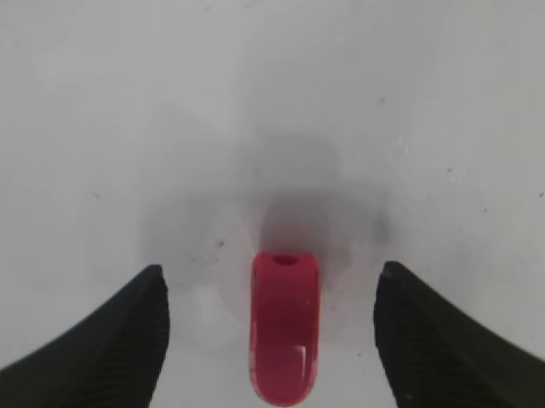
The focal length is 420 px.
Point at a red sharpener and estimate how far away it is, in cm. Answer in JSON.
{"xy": [284, 278], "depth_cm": 11.9}
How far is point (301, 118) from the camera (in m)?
0.132
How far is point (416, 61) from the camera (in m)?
0.127
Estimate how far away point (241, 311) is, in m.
0.151
